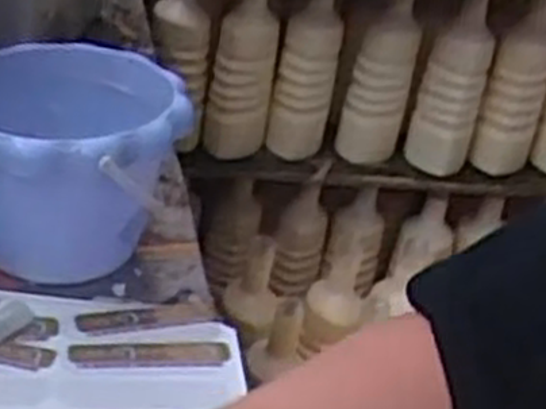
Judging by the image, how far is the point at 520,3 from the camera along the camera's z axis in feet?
4.599

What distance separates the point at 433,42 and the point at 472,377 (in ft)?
3.451

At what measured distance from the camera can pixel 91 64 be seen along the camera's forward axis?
70.9 centimetres

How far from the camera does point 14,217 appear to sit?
0.636 m

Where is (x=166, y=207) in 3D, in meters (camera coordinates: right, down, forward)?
(-0.075, 0.002, 0.765)

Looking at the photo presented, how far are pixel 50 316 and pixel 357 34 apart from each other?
892 mm

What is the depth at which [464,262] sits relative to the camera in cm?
40.2

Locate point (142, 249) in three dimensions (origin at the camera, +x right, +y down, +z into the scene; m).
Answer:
(-0.087, 0.029, 0.716)

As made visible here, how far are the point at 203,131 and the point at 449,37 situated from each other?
31.9cm

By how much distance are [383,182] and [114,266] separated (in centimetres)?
80.9

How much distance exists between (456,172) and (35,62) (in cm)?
87.6

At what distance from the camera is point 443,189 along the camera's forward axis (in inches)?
58.78

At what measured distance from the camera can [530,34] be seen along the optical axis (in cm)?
141.4

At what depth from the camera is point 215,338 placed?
639 millimetres

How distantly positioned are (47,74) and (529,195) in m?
0.969

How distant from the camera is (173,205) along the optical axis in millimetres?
771

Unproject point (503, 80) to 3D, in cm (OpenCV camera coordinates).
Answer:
(27.3, -15.0, 143.0)

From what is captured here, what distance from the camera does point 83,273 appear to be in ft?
2.260
